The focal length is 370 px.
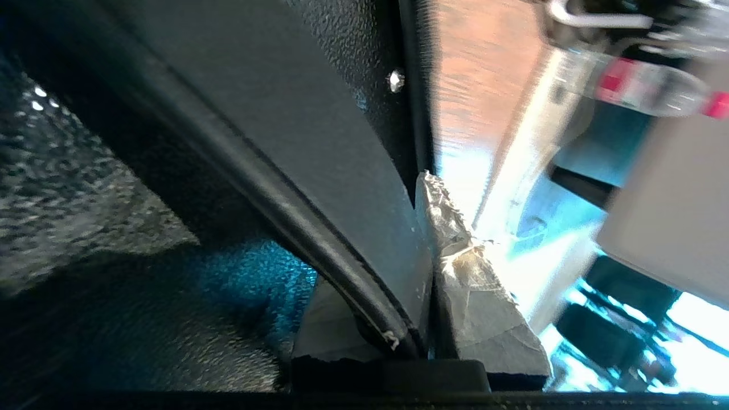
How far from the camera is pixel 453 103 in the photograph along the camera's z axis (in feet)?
1.369

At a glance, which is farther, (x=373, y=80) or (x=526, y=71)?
(x=526, y=71)

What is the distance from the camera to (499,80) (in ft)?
1.523

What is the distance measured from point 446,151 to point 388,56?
0.656 ft

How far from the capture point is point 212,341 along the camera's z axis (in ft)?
0.874

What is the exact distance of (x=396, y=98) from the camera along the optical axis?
12.41 inches

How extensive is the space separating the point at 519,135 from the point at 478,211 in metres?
0.140

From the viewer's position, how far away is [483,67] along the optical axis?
42.7 cm

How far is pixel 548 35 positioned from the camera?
493 millimetres

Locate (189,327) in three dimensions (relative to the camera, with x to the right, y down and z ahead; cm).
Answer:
(-11.8, 8.1, 24.3)

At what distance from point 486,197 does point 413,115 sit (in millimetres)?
329

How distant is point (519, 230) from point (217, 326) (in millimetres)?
689

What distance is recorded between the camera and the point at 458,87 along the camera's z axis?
41.2cm

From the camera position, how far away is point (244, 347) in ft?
0.963

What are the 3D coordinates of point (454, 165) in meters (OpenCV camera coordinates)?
(0.119, -0.056, 0.490)

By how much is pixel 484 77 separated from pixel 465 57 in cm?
5.7

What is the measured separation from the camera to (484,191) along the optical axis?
23.43 inches

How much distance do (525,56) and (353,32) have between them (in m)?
0.322

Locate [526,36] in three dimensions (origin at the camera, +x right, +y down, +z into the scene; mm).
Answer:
(205, -219, 459)
